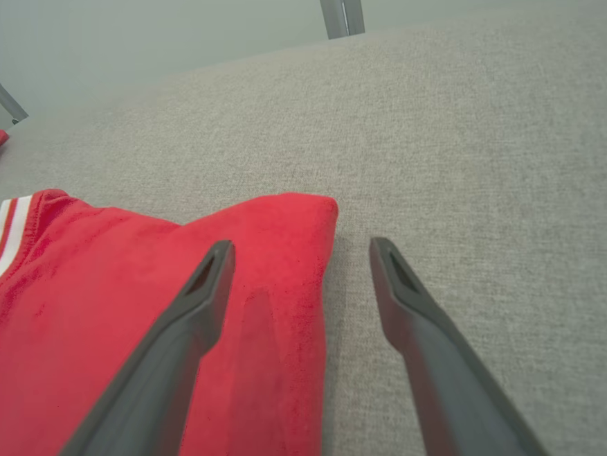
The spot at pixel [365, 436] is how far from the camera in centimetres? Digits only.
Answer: 11.8
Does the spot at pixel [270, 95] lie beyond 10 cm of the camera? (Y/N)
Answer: Y.
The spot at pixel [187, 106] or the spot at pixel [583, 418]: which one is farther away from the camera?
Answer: spot at pixel [187, 106]
